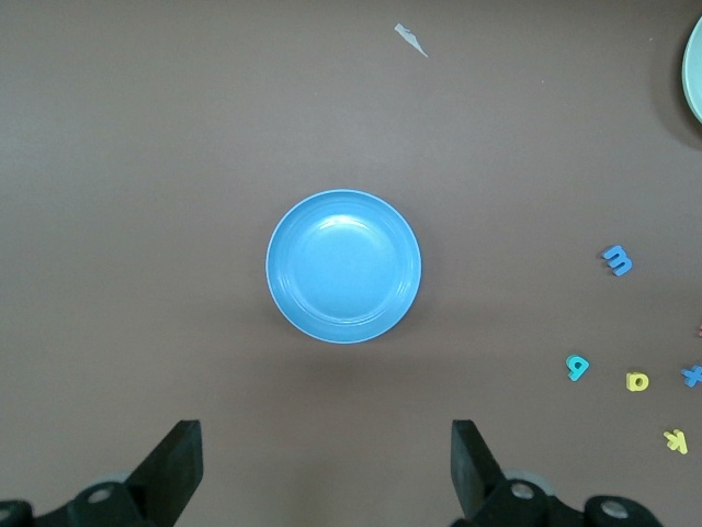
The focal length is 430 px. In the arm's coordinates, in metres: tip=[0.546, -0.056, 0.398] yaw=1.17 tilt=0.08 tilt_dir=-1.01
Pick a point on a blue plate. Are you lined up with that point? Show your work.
Blue plate: pixel (342, 260)
Going straight down, the gripper lands at: (360, 269)
Gap right in the image ≈ -0.023 m
Gap up in the image ≈ 0.012 m
Image right, in the arm's axes = (cos(yaw), sin(yaw)) = (cos(1.17), sin(1.17)) = (0.390, 0.921)
Image up, in the arm's axes = (-sin(yaw), cos(yaw)) = (-0.921, 0.390)
Move = gap right * image right + gap up * image up = -0.023 * (0.390, 0.921) + 0.012 * (-0.921, 0.390) = (-0.020, -0.017) m
Target = tip + move = (0.546, -0.056) + (-0.020, -0.017) = (0.526, -0.073) m
Distance to move = sqrt((-0.020)^2 + (-0.017)^2) = 0.026 m
Lined up (within 0.02 m)? 0.026 >= 0.02, so no
